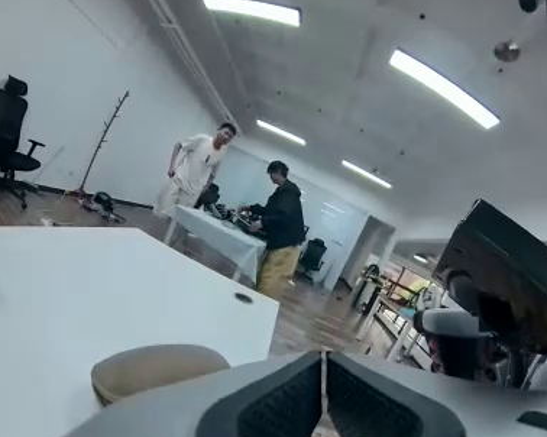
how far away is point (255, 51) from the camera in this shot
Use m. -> Roughly 3.5 m
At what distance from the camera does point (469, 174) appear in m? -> Roughly 3.0 m
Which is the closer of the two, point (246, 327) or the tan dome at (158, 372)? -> The tan dome at (158, 372)
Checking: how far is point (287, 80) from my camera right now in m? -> Roughly 3.9 m
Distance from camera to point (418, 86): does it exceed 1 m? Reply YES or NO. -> YES
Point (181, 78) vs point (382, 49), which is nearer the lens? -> Point (382, 49)
